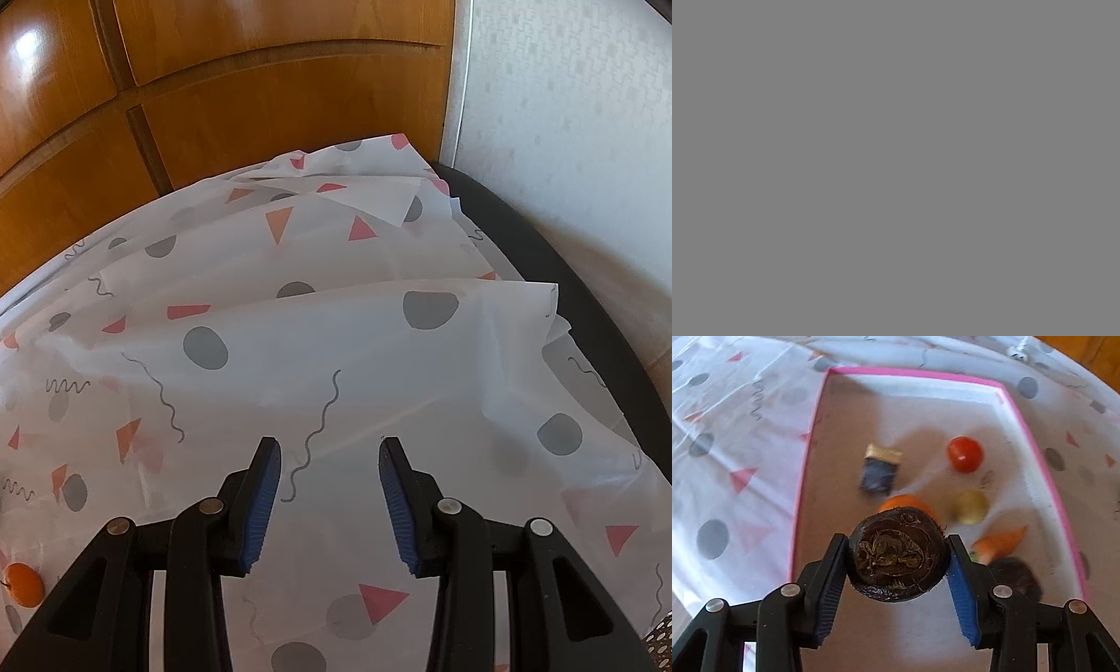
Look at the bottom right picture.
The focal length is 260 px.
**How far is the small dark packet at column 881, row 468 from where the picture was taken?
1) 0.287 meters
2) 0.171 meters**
2) 0.171 meters

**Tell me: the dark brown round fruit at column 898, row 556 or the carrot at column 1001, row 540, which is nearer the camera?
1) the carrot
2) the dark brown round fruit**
2) the dark brown round fruit

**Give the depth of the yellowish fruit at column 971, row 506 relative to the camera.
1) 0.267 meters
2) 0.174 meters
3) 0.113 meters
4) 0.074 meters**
2) 0.174 meters

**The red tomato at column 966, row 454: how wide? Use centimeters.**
3.0 centimeters

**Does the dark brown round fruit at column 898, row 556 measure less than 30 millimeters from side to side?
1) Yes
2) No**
2) No

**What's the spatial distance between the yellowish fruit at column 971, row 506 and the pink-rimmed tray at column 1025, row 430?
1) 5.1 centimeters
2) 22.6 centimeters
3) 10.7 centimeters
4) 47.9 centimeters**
3) 10.7 centimeters

